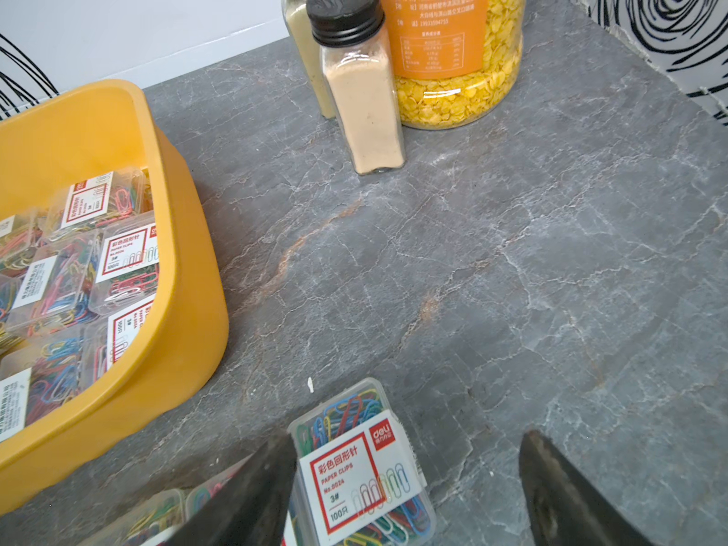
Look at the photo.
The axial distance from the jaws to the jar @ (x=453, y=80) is 19.7 cm.
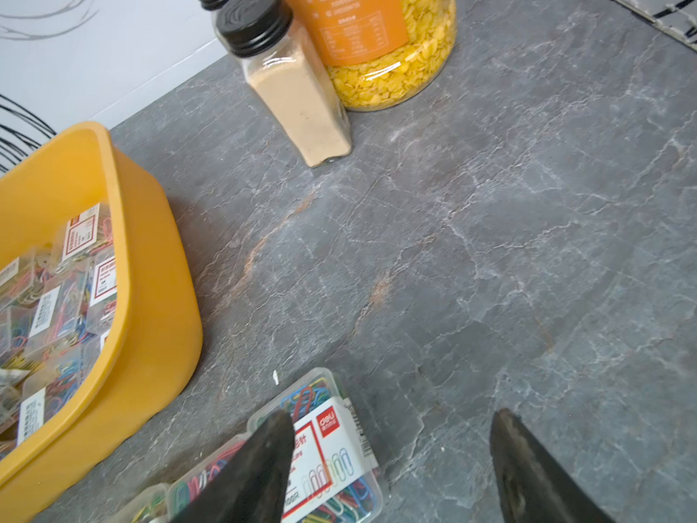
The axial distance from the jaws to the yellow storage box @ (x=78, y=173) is 20.7 cm.
